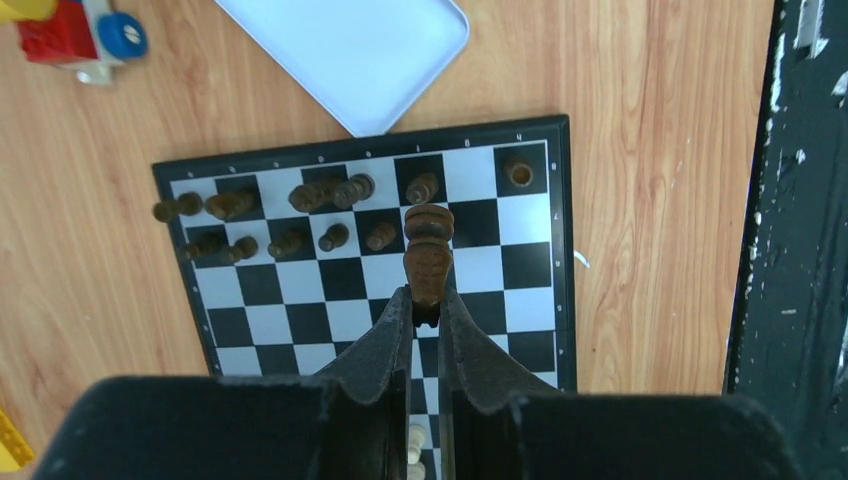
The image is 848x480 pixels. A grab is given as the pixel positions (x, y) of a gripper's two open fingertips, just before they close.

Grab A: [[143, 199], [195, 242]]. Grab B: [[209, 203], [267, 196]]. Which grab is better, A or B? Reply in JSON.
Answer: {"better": "B", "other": "misses"}

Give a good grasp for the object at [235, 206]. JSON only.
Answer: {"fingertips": [[212, 178], [264, 224]]}

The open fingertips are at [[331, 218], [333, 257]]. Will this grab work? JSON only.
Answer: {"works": true}

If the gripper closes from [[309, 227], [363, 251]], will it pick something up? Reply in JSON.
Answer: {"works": true}

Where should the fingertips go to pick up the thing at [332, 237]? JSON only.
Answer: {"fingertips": [[309, 237], [360, 233]]}

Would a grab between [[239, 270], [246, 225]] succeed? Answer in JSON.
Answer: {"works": true}

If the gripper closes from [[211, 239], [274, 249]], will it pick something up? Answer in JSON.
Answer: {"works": false, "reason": "blocked"}

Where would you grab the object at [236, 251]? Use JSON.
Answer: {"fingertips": [[242, 269], [244, 225]]}

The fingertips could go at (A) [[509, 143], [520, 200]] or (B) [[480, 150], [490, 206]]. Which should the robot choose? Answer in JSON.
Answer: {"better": "A", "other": "misses"}

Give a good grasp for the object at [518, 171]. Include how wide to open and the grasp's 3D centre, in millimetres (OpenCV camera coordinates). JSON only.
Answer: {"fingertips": [[521, 137], [522, 203]], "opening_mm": 40, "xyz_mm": [55, -45, 264]}

